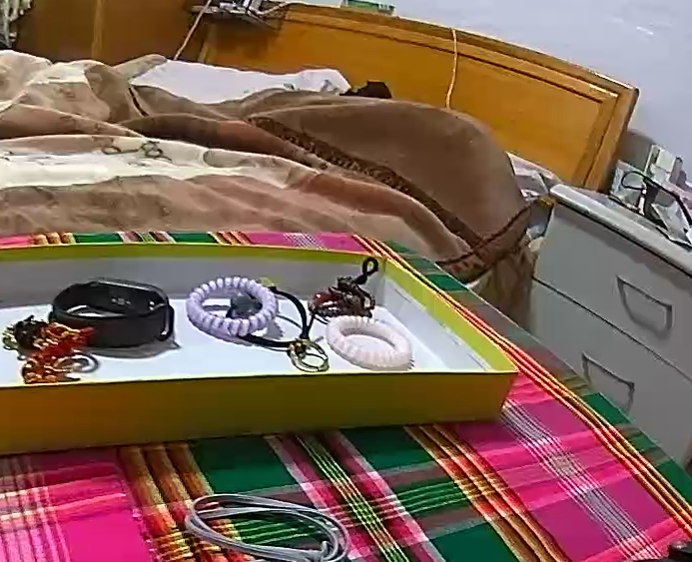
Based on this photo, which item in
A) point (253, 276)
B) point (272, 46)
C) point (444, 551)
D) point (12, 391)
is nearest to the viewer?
point (12, 391)

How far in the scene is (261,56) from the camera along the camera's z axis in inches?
77.33

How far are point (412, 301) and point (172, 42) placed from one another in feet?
6.348

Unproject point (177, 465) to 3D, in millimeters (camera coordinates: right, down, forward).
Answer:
(-67, 73, 229)

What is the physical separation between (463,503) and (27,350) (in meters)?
0.224

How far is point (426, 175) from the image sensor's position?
1.021 meters

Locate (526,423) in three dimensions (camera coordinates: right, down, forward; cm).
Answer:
(11.1, 7.8, 35.3)

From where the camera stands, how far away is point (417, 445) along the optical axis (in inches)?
11.57

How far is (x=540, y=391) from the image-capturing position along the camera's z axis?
39.9cm

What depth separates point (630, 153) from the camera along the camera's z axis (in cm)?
131.1

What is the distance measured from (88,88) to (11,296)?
1.115 meters

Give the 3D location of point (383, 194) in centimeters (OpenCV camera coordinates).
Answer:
(6.2, -13.6, 95.1)

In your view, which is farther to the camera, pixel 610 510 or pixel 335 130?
pixel 335 130

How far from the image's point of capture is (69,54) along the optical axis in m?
1.972

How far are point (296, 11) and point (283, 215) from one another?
1.338 metres

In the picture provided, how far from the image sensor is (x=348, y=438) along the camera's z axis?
0.282 metres

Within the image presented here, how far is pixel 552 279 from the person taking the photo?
1.008m

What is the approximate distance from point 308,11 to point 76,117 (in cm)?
102.3

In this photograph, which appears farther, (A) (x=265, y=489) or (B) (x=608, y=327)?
(B) (x=608, y=327)

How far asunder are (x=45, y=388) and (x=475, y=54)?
58.79 inches

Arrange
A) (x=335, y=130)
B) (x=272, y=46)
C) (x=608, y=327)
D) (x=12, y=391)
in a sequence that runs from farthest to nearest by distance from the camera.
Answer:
(x=272, y=46), (x=335, y=130), (x=608, y=327), (x=12, y=391)

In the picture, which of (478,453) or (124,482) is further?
(478,453)

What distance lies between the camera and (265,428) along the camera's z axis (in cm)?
26.4
